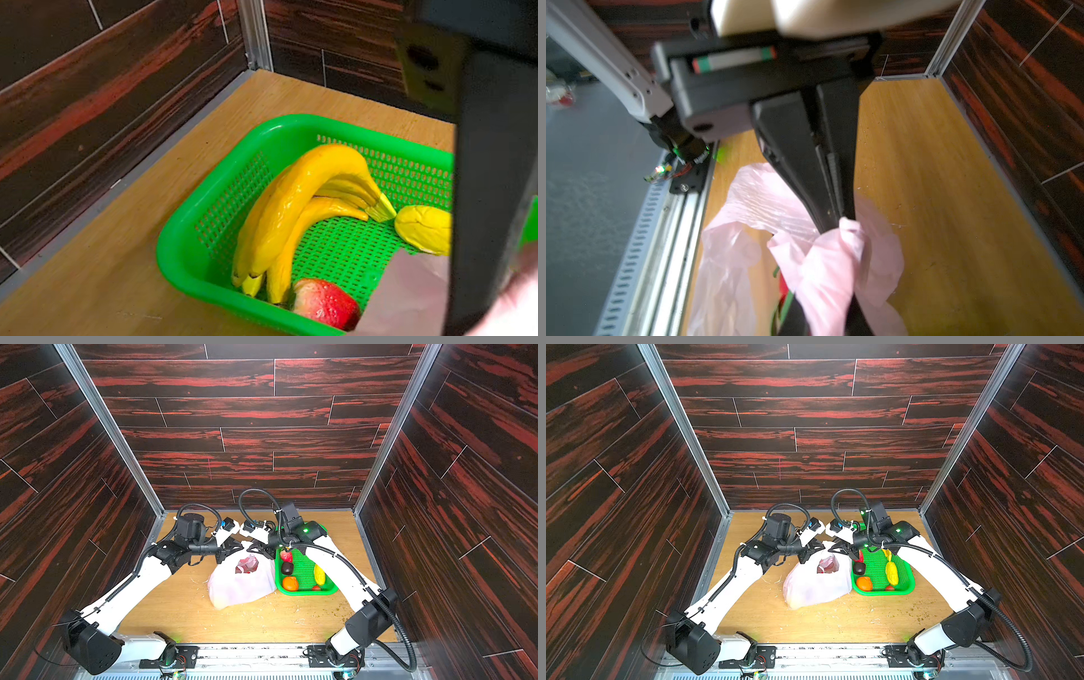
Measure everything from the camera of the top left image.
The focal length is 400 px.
(1) Camera distance of the surface at (112, 38)? In cm, please. Leave out the unit.
Solution: 61.0
(2) I'm checking: the green basket at pixel (180, 255) further than 88 centimetres from the camera? Return a boolean.
Solution: False
(3) Which of the surface at (191, 129) and the surface at (416, 187) is at the front, depth-wise?
Solution: surface at (416, 187)
(4) Please report the distance between the lens and the surface at (516, 78). In cm, please. Leave out the unit.
Solution: 6.9
(5) Say the depth of the surface at (177, 121). In cm, please. Leave out the unit.
Solution: 73.3
(6) How far from the camera would you say the surface at (7, 102) is? In cm, please. Leave out the unit.
Solution: 52.4
(7) what's the real distance the surface at (416, 187) to the green basket at pixel (180, 255)
In cm, please. Leave out the unit.
Solution: 27.1
(8) Depth estimate for the surface at (289, 0), please. In cm, please. Leave out the unit.
Solution: 76.5
